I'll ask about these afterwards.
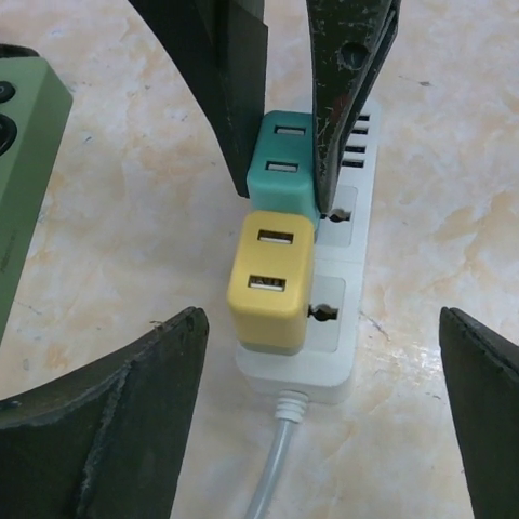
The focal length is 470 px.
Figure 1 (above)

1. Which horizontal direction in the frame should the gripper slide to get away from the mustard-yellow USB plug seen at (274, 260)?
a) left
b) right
b)
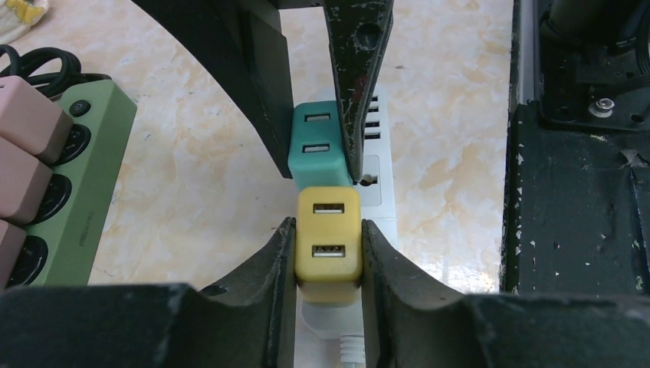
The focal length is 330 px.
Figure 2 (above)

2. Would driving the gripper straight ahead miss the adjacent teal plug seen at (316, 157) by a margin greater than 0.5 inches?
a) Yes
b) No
a)
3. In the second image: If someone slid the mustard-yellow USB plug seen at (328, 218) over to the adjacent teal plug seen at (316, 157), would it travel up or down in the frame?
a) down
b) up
b)
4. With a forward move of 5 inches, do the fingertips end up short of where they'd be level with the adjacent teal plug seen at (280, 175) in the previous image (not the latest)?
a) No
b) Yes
a)
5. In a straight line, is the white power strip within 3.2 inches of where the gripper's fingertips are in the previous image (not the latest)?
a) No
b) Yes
b)
